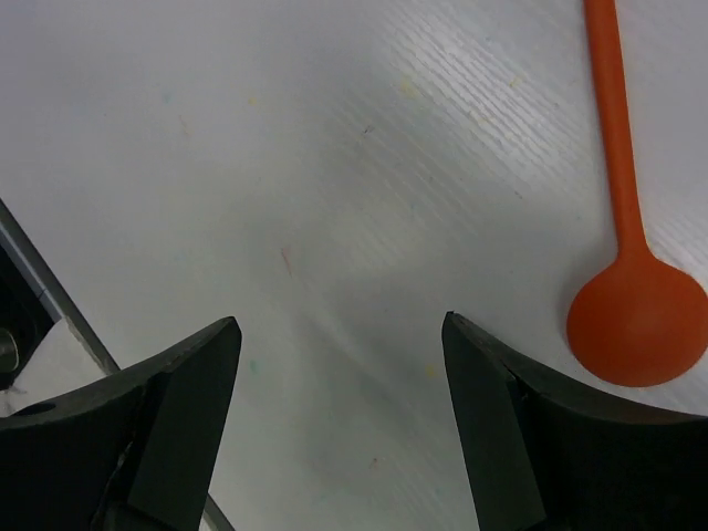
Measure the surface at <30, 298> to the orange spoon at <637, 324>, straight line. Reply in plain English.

Taking depth into account, the surface at <30, 298> and the orange spoon at <637, 324> are 12.3 inches apart.

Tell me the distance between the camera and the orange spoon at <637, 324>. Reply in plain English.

From where the picture was taken, the orange spoon at <637, 324> is about 5.6 inches away.

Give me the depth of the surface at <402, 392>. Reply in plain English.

Seen from the camera, the surface at <402, 392> lies at a depth of 7.1 inches.

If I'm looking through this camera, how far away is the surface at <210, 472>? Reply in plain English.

The surface at <210, 472> has a depth from the camera of 4.7 inches.

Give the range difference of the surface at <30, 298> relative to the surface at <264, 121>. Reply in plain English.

The surface at <30, 298> is more remote from the camera than the surface at <264, 121> by 2.8 inches.

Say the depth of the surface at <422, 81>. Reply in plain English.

The camera depth at the surface at <422, 81> is 6.4 inches.

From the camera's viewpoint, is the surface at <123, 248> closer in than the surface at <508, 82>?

no

